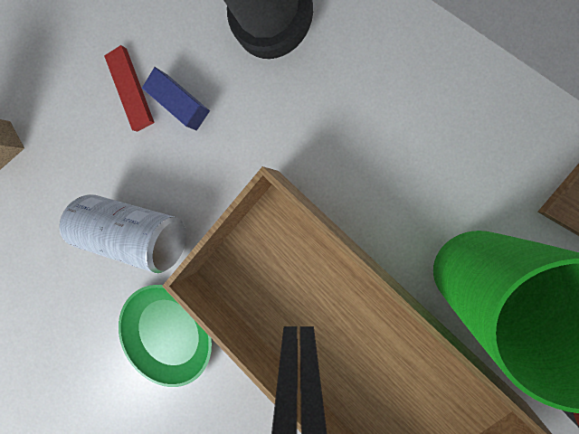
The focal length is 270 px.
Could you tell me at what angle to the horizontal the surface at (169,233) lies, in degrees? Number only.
90
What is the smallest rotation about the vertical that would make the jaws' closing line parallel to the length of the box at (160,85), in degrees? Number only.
40
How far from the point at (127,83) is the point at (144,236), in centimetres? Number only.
19.5
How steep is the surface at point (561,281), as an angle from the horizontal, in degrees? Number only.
88
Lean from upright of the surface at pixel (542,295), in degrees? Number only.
2
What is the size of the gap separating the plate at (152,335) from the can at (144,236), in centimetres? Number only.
2.9
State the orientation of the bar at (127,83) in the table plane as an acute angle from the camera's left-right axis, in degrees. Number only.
69
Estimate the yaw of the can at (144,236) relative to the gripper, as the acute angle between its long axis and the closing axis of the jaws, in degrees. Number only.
13
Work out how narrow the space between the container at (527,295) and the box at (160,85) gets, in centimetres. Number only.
29.5
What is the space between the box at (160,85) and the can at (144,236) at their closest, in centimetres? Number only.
10.2
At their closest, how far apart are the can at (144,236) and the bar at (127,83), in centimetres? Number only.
8.8
